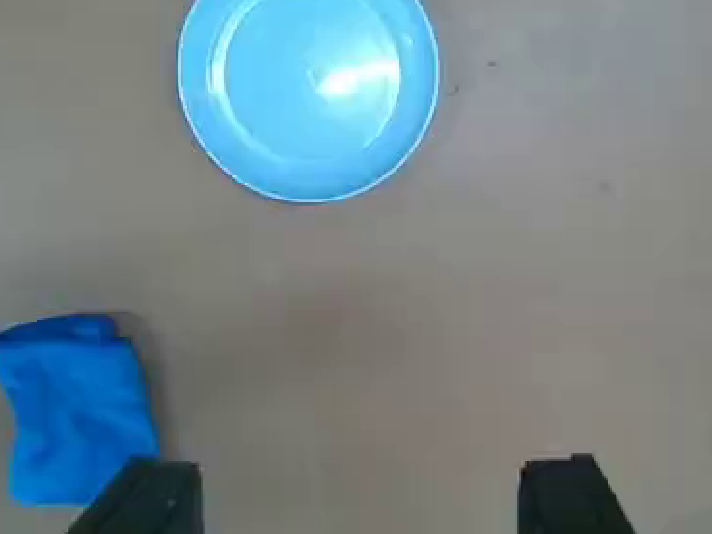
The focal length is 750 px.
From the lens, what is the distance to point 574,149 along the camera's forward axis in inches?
23.22

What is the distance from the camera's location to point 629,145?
587 mm

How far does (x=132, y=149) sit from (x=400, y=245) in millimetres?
227

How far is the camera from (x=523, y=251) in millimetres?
606

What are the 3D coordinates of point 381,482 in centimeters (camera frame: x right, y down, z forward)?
(2.3, 18.5, 64.7)

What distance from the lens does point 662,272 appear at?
60.5 centimetres

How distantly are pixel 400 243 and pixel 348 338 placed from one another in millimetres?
90

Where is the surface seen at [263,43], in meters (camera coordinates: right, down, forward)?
(-0.071, -0.174, 0.579)

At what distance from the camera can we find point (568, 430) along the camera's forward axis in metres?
0.63

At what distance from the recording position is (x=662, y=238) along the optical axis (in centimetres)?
60.0

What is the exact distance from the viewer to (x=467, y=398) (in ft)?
2.07

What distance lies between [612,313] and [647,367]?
0.06 metres

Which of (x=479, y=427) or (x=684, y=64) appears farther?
(x=479, y=427)

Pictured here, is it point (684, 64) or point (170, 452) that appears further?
point (170, 452)

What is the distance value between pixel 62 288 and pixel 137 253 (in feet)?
0.22

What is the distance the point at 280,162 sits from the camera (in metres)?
0.59

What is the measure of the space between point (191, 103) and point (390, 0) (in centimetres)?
17.0

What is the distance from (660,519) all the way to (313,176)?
42.5 cm

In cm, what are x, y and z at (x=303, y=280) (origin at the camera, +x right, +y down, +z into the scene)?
(-4.1, 1.0, 61.7)

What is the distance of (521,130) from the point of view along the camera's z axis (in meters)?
0.59

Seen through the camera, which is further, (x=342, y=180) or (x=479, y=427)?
(x=479, y=427)
